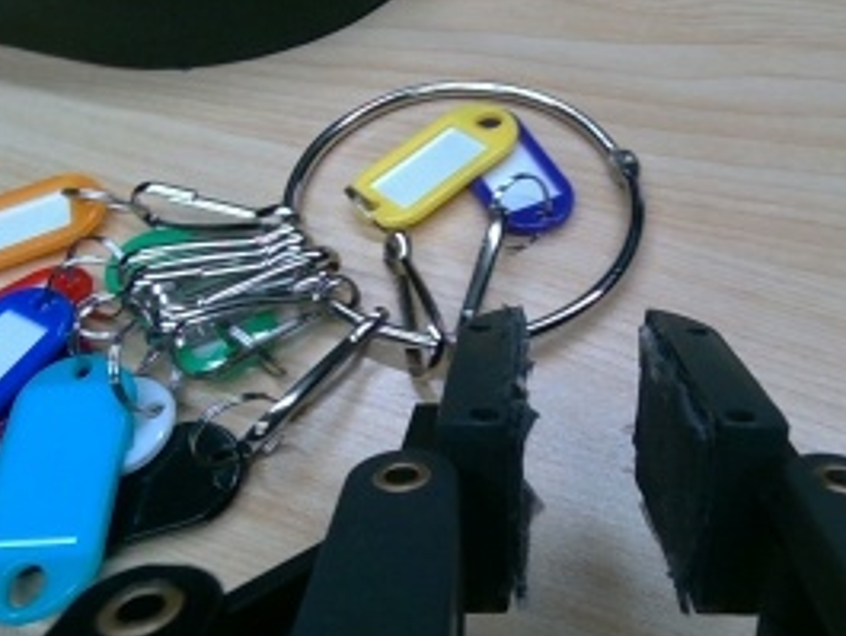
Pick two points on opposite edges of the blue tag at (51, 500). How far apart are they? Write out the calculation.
Real size ≈ 4.5 cm
Endpoints: (12, 626), (94, 363)
Size in pixels = √((94 - 12)² + (626 - 363)²) = 275 px
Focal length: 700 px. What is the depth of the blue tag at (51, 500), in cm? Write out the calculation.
Distance from the camera = focal length · real size / size in pixels = 700 · 4.5 / 275 = 11.5 cm
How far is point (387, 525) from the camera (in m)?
0.064
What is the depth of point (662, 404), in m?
0.089
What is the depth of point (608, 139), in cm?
17.7
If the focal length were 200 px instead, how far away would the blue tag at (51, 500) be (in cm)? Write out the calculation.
Distance from the camera = focal length · real size / size in pixels = 200 · 4.5 / 275 = 3.3 cm
